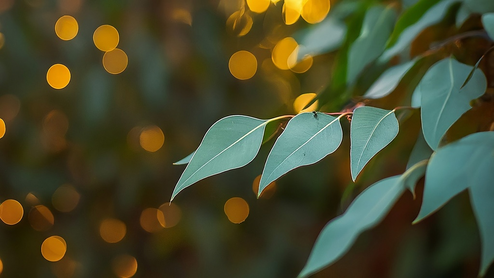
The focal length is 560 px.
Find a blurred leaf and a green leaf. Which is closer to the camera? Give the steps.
Blurred leaf: pixel (352, 223), depth: about 39.5 cm
Green leaf: pixel (224, 149), depth: about 31.1 cm
Compare the depths: 31.1 < 39.5
Answer: green leaf
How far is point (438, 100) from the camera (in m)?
0.348
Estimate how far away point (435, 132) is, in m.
0.333
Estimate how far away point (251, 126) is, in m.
0.318
